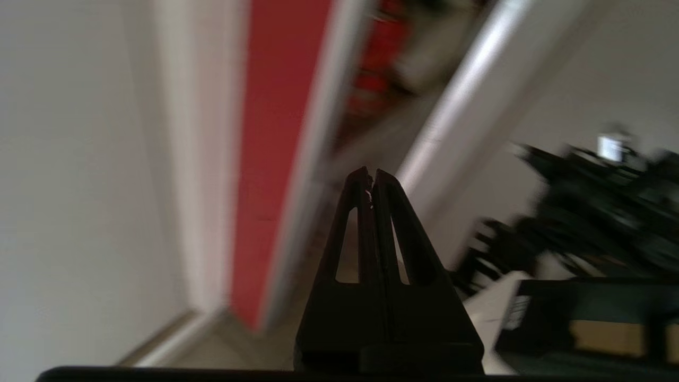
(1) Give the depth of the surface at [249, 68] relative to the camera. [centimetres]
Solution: Roughly 53.6 centimetres from the viewpoint.
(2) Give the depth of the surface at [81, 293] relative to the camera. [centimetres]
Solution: Roughly 61.7 centimetres from the viewpoint.
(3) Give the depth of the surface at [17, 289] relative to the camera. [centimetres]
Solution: Roughly 51.0 centimetres from the viewpoint.
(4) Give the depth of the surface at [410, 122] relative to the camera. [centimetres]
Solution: Roughly 82.9 centimetres from the viewpoint.
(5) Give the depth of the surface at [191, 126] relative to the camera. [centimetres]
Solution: Roughly 55.7 centimetres from the viewpoint.
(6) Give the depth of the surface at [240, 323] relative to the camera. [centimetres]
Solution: Roughly 126.9 centimetres from the viewpoint.
